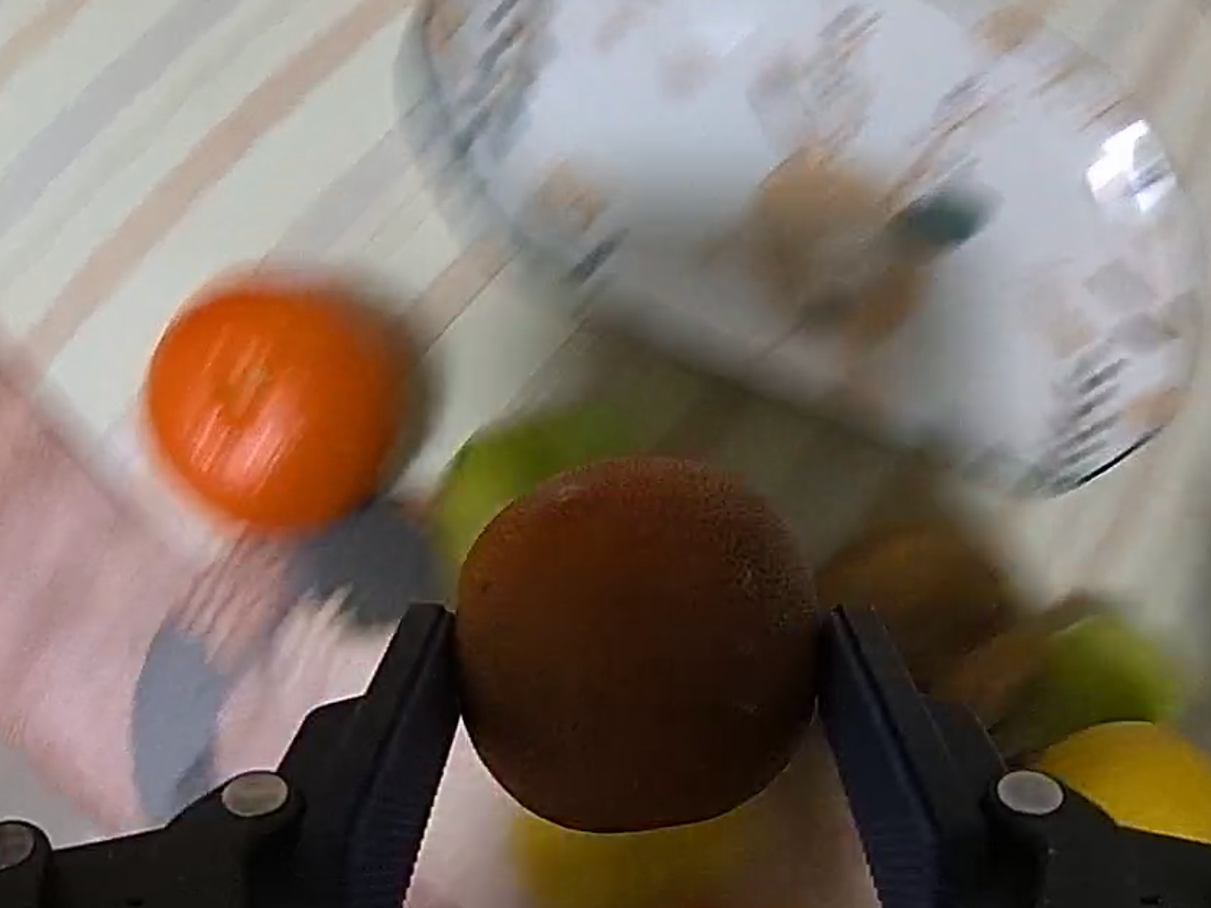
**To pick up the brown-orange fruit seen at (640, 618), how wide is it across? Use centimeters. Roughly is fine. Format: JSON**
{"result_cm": 5}

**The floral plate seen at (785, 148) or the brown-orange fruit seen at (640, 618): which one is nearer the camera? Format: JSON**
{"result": "brown-orange fruit"}

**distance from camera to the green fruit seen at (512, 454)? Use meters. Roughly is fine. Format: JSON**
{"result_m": 0.20}

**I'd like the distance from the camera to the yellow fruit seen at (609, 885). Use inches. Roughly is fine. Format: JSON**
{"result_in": 7}

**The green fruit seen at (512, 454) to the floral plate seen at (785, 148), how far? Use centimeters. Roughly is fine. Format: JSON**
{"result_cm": 14}

